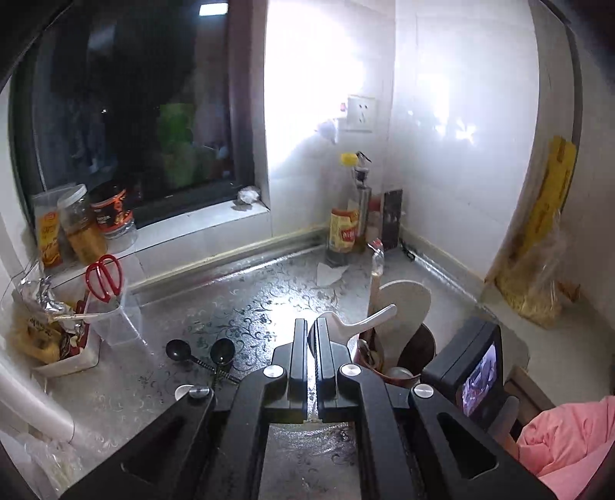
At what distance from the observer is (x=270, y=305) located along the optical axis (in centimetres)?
44.5

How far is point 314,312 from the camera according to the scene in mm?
434

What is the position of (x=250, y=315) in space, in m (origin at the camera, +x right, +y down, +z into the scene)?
(-0.104, 0.097, 0.424)

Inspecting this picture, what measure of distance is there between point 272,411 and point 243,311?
1.260 feet

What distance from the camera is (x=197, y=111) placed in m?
0.396

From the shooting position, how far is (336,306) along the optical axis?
1.466 ft

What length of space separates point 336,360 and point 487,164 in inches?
19.68

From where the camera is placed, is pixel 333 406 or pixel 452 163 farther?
pixel 452 163

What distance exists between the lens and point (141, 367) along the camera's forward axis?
1.014 ft

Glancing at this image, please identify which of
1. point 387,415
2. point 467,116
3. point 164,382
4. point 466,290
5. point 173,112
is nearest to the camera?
point 387,415

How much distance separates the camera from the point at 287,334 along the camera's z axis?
0.396 meters

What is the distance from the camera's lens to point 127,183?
395 millimetres

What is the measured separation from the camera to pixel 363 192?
50.2 cm

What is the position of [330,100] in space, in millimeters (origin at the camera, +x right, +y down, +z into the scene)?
(48, -325, 387)

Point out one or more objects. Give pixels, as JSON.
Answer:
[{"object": "white spoon", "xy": [363, 325]}]

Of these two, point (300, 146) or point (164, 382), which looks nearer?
point (164, 382)

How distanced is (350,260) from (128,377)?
540 mm

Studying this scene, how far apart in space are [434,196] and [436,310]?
26.8 cm
